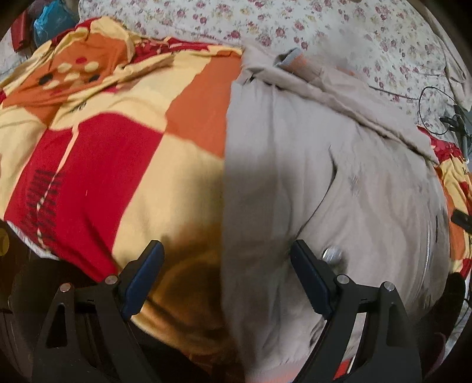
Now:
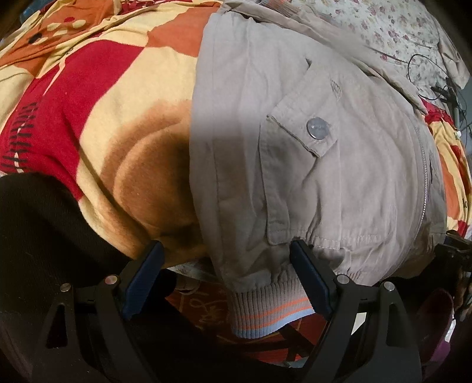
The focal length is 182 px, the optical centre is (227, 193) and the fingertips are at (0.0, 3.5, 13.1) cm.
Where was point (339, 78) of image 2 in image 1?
[360, 168]
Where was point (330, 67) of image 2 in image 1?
[353, 157]
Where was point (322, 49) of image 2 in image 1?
[344, 130]
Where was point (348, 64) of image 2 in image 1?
[368, 143]
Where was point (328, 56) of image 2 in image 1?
[350, 139]
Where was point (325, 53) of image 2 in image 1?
[347, 135]
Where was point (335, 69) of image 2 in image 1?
[357, 160]
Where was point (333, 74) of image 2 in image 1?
[355, 168]
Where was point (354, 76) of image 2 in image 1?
[374, 162]
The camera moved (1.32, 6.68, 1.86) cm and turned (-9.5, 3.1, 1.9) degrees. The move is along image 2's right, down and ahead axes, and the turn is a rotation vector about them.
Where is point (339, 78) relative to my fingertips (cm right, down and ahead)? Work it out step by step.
Match in image 1: (360, 168)
Lens distortion: too large to triangulate
Depth by eye ≈ 13.6 cm
Right of the camera ≈ 11.9 cm
Down from the camera ≈ -12.1 cm
Offset = (right, down, depth) − fingertips = (11.9, -12.1, 13.6) − (0.0, 3.5, 13.1) = (11.9, -15.6, 0.5) cm
Would the fingertips close on that exact spot? no
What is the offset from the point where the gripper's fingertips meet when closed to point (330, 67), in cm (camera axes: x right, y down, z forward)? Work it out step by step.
Match in image 1: (353, 157)
Lens distortion: too large to triangulate
Depth by eye ≈ 14.0 cm
Right of the camera ≈ 11.4 cm
Down from the camera ≈ -13.9 cm
Offset = (right, down, depth) − fingertips = (11.4, -13.9, 14.0) − (0.0, 3.5, 13.1) = (11.4, -17.4, 0.9) cm
Would the fingertips close on that exact spot? no
